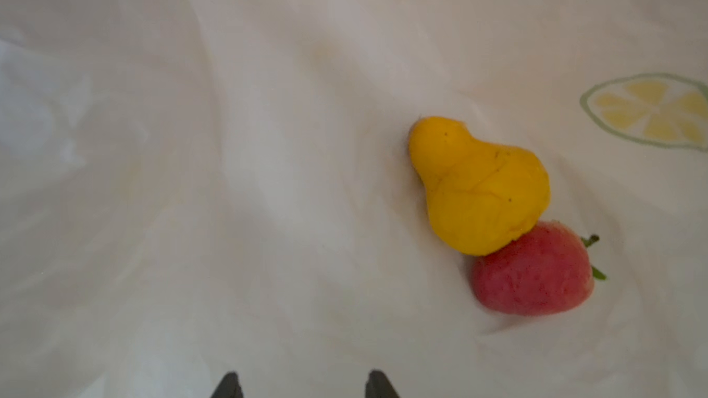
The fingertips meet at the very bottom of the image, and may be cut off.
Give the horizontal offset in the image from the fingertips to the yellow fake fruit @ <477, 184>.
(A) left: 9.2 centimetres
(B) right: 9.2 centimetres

(B)

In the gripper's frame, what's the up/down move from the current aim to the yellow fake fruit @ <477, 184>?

up: 0.8 centimetres

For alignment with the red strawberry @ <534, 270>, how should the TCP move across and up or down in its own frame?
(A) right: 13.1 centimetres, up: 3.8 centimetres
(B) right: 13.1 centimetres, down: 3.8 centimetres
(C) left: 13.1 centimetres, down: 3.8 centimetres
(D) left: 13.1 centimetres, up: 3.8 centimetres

(B)

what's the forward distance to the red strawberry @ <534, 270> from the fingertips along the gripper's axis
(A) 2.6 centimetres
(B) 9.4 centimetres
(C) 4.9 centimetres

(B)

